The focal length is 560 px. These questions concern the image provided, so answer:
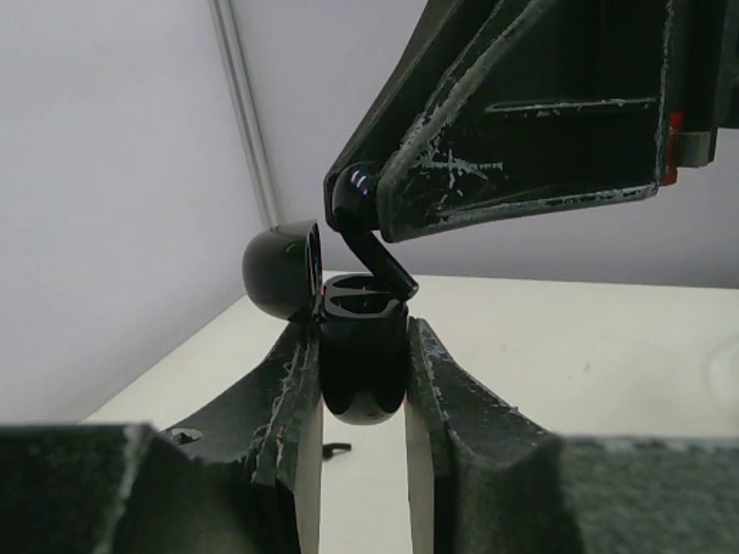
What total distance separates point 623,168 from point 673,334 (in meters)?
0.56

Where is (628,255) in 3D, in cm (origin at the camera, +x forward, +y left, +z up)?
(76.6, -35.4, 3.0)

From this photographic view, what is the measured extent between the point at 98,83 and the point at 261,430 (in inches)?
28.74

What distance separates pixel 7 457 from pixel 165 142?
814 mm

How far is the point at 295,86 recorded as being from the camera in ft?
2.84

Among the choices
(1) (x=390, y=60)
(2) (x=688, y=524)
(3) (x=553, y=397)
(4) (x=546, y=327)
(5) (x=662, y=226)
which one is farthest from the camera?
(1) (x=390, y=60)

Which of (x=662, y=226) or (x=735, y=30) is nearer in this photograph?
(x=735, y=30)

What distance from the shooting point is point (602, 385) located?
56.5cm

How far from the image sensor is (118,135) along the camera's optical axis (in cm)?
70.9

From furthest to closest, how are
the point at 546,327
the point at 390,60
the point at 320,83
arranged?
the point at 320,83 > the point at 390,60 > the point at 546,327

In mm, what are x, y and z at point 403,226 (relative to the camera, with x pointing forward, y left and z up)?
(117, -7, 10)

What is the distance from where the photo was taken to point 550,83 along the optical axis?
5.22 inches

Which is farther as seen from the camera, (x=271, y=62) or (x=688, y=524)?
(x=271, y=62)

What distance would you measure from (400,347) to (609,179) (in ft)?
0.23

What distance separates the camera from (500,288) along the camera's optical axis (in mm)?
790

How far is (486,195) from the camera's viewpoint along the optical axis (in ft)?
0.42

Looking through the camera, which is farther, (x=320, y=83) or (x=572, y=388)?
(x=320, y=83)

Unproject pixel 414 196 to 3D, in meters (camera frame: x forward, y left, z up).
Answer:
(0.117, -0.009, 0.017)

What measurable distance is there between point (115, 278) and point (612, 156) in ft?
2.29

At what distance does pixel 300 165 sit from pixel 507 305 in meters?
0.41

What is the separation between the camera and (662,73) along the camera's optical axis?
13.3 centimetres

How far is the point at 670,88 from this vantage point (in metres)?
0.14

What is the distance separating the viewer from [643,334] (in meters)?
0.63
